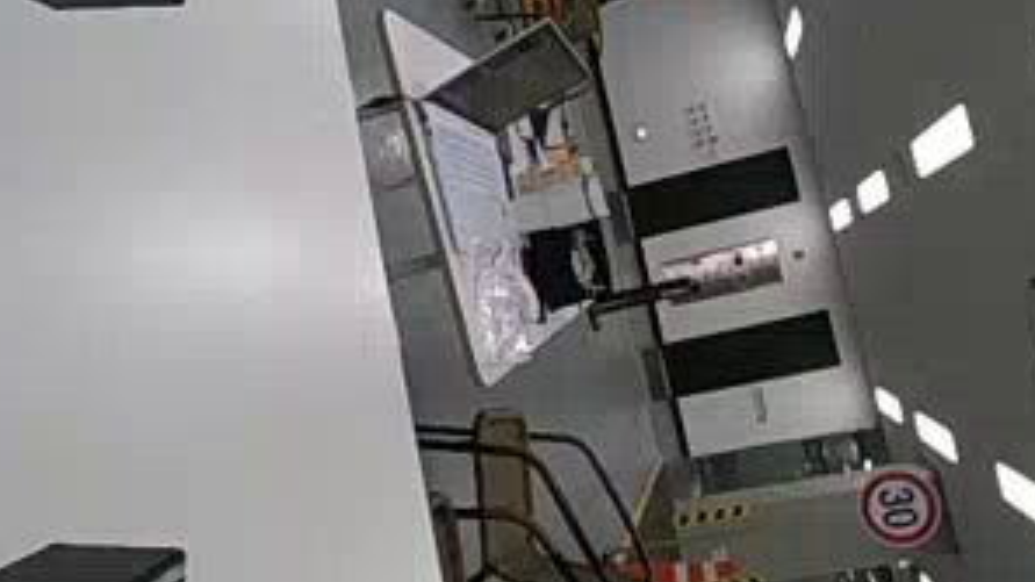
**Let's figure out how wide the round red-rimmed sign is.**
About 43 cm.

